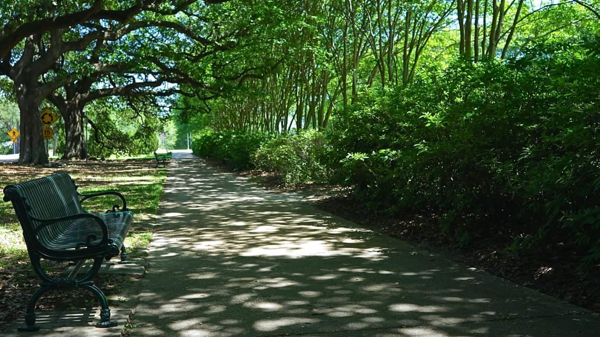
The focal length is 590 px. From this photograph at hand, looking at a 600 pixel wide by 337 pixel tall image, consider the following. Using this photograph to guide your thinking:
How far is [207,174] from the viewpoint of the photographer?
25.1 metres

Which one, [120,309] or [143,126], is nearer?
[120,309]

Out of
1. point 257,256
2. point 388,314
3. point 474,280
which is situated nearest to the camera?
point 388,314

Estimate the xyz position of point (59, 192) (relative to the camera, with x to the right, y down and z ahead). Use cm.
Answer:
(-244, 24, 595)

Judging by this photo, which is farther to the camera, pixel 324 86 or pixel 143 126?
pixel 143 126

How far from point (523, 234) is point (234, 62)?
2446 centimetres

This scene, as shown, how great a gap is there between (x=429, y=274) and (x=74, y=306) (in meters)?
3.32

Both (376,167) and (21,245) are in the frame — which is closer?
(21,245)

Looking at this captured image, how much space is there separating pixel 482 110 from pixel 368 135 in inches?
144

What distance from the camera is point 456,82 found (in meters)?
8.24

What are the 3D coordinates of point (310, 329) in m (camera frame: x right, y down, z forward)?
(0.08, 1.16, 4.23)

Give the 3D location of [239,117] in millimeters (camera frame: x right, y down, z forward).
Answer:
(-4806, -4062, 47114)

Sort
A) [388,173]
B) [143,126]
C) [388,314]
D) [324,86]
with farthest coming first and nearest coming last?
[143,126]
[324,86]
[388,173]
[388,314]

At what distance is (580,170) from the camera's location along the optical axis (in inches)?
189

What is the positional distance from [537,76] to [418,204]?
2820mm

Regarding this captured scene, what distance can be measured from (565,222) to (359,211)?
5981 millimetres

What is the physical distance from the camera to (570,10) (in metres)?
20.4

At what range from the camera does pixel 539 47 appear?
263 inches

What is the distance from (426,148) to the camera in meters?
7.44

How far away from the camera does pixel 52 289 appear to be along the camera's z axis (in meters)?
4.84

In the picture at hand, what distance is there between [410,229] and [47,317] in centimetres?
535

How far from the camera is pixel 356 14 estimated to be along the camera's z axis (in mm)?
19302

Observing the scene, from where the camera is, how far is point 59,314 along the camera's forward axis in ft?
14.9
